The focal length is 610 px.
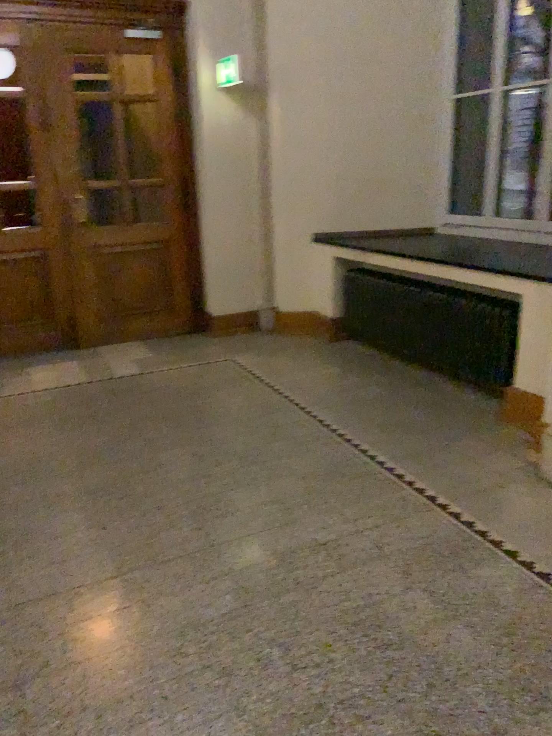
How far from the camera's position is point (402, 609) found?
7.07 feet

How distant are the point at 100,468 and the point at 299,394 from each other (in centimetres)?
149

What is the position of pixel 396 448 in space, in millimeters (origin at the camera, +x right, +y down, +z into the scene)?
(672, 488, 3377)

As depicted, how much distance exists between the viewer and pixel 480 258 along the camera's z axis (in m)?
4.27

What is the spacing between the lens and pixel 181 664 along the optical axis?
6.40ft

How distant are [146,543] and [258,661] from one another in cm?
83

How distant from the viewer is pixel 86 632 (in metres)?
2.10

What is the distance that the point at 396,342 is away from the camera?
16.1ft

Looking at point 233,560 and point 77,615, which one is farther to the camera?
point 233,560

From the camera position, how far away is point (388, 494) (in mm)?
2908

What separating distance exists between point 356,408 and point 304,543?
4.98 feet

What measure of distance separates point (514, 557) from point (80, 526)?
184cm

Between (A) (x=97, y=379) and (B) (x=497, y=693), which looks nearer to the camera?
(B) (x=497, y=693)

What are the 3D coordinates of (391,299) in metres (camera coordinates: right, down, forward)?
(0.92, -0.48, 4.85)

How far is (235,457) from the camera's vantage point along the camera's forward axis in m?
3.35

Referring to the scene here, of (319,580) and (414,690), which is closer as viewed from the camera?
(414,690)

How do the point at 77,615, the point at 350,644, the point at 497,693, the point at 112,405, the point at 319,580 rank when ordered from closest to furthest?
the point at 497,693 → the point at 350,644 → the point at 77,615 → the point at 319,580 → the point at 112,405

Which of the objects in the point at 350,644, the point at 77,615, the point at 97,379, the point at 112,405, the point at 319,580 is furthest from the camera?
the point at 97,379

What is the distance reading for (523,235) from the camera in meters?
4.95

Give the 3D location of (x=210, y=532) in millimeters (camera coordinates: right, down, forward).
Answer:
(-283, 749, 2668)

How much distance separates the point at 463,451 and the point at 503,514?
640mm

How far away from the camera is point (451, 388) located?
13.9 ft

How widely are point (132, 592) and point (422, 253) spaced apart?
3.33 meters
